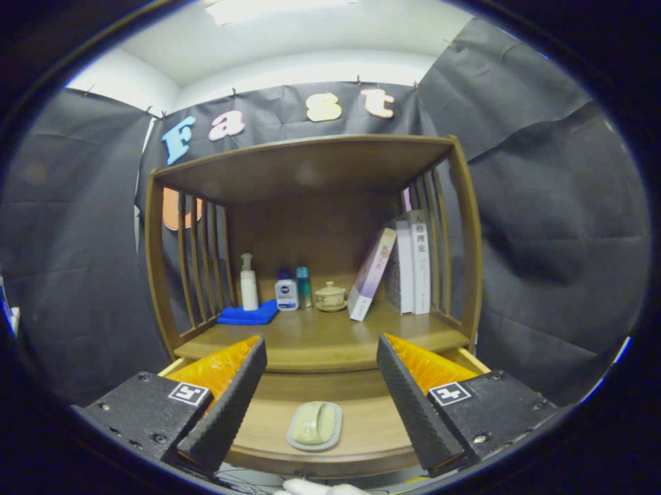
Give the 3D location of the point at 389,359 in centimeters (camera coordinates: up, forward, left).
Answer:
(-7.6, 11.3, -3.5)

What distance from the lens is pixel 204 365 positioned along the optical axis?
0.09 meters

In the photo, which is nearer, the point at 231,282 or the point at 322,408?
the point at 322,408

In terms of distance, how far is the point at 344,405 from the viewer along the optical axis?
0.654 ft

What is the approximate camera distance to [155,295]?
304 millimetres

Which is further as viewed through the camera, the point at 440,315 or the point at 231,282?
the point at 231,282

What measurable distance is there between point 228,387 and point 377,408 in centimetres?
20.8

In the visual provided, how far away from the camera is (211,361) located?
0.308 feet

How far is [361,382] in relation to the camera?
247mm

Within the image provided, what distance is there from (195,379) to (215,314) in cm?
51.2

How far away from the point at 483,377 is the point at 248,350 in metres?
0.13

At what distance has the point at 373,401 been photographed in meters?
0.20

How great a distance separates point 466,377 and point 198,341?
47.3cm

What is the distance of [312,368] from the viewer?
0.950 ft

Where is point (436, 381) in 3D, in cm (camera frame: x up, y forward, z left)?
(-7.1, 7.5, -5.0)

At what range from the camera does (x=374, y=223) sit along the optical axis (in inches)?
24.59
